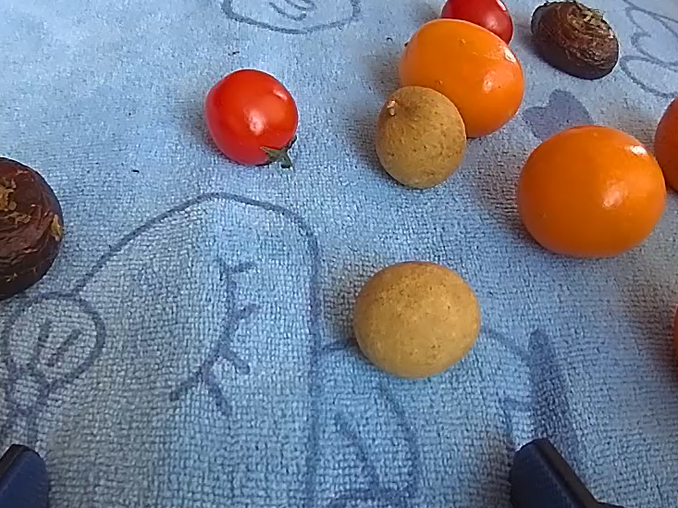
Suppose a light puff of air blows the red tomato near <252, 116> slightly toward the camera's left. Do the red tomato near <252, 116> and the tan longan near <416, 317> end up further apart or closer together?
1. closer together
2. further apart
2. further apart
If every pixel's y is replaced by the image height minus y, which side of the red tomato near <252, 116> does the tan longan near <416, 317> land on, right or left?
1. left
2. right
2. right
